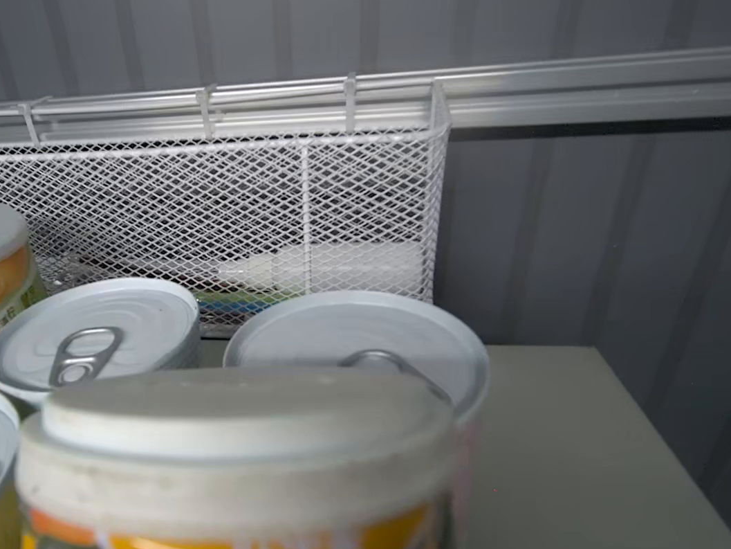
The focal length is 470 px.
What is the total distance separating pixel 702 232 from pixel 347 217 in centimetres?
26.0

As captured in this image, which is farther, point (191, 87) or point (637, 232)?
point (637, 232)

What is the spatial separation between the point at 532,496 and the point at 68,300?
0.614ft

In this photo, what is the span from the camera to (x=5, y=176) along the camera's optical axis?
0.731 feet

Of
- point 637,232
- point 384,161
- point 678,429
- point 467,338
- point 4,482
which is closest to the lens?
point 4,482

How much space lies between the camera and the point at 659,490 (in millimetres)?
186

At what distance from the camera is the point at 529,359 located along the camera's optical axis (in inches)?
9.81

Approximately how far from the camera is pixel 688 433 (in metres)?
0.447

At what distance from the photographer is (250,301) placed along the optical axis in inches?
11.18

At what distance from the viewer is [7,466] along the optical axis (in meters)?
0.093

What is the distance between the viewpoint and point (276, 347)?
0.479ft

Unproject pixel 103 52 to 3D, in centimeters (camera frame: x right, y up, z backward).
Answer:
(-19.4, 15.5, -31.8)

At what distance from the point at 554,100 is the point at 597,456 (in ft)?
0.674

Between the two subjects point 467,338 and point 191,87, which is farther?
point 191,87

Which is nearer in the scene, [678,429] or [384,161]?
[384,161]

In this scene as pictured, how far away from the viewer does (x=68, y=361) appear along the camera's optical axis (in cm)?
13.2

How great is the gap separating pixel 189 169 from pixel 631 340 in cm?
35.1

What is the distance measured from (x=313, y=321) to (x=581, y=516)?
4.23 inches

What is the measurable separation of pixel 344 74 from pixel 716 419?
15.01 inches

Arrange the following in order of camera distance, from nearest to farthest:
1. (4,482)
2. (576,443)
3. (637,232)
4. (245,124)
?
1. (4,482)
2. (576,443)
3. (245,124)
4. (637,232)

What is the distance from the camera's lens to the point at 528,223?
0.373m

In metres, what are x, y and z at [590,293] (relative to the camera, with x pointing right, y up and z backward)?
(0.157, -0.015, -0.396)

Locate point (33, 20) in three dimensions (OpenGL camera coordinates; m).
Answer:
(-0.245, 0.179, -0.307)
